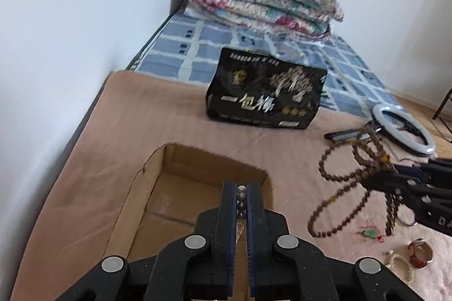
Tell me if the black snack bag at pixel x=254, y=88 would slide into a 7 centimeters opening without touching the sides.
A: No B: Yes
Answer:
A
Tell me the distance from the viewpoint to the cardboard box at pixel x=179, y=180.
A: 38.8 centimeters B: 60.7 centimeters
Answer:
A
